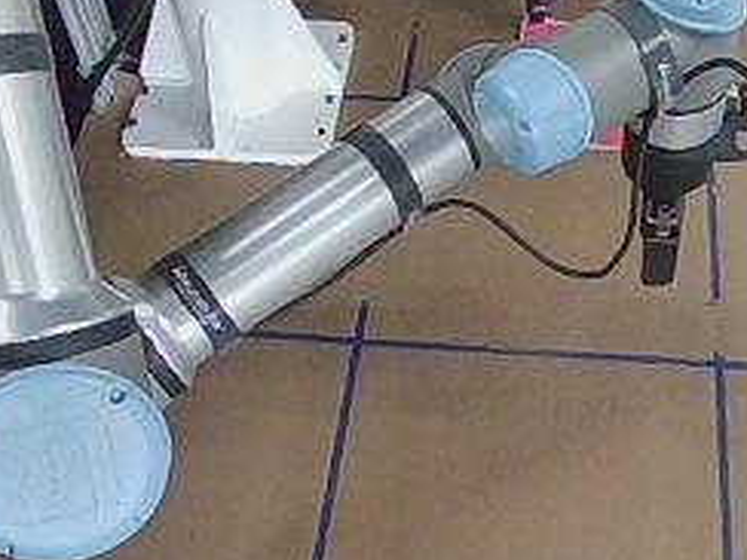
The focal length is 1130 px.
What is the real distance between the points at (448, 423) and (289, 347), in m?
0.207
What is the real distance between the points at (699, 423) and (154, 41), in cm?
83.2
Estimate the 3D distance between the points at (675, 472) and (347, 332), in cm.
39.4
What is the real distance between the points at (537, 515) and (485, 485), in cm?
6.3
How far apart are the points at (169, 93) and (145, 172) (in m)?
0.129
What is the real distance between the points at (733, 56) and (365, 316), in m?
0.631
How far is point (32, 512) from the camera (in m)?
0.606
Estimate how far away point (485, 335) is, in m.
1.257
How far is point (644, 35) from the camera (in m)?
0.728
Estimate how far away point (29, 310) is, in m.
0.602
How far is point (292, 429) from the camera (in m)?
1.186
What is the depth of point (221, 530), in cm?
111.9
